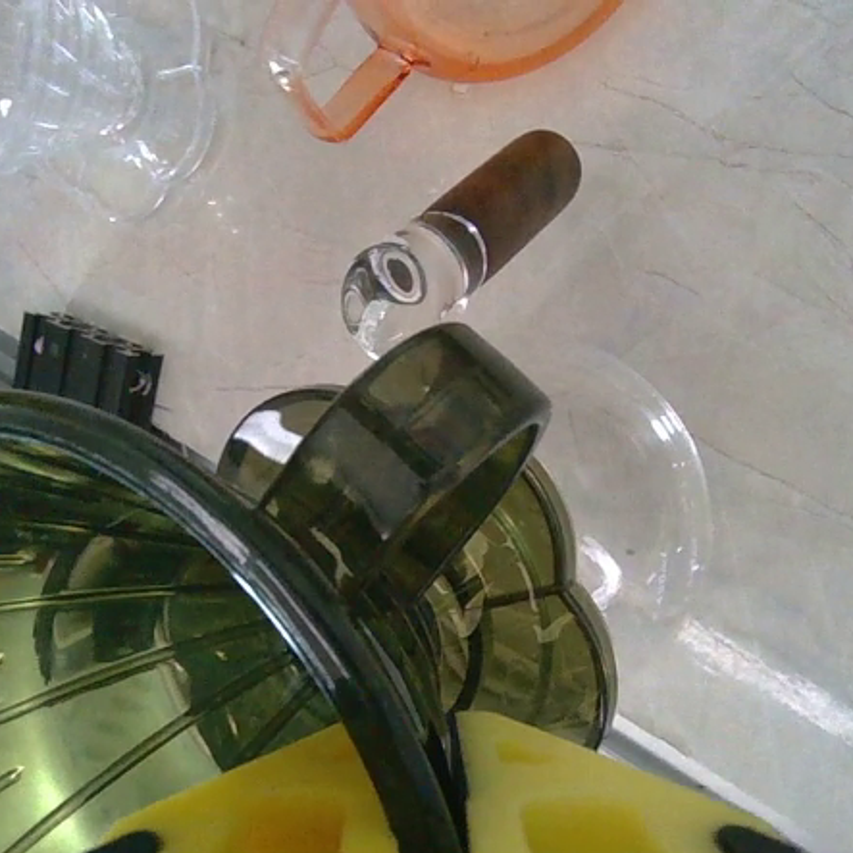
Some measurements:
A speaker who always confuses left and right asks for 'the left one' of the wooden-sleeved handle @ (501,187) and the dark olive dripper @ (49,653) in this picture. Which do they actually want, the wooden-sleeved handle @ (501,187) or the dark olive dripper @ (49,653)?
the wooden-sleeved handle
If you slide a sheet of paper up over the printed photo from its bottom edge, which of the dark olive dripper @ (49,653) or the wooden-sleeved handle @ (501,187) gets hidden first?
the dark olive dripper
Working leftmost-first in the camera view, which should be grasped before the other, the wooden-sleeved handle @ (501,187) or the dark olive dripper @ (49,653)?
the dark olive dripper
